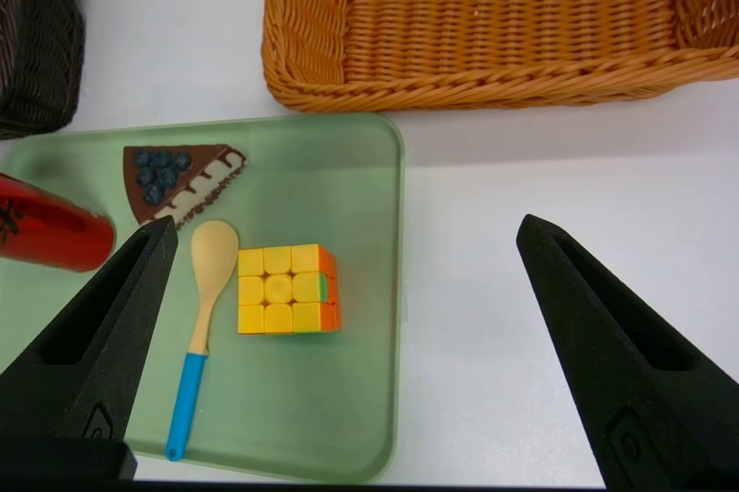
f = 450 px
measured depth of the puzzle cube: 0.284 m
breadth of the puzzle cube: 0.069 m
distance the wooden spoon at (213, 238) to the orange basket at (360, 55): 0.184 m
